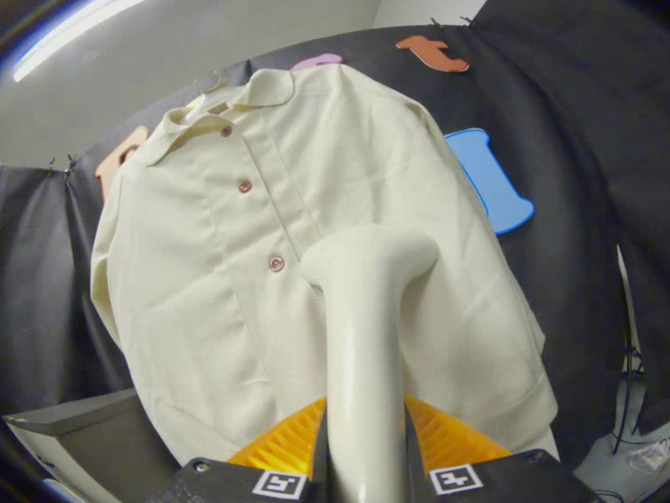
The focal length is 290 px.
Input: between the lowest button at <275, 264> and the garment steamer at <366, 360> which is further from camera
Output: lowest button
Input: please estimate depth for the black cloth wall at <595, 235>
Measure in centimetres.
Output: 49.4
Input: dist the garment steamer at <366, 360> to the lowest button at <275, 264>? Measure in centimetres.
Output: 15.1
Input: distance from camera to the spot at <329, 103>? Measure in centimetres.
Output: 31.6
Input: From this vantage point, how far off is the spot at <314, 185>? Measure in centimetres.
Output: 27.5
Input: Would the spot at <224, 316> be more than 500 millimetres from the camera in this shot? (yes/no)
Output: No.
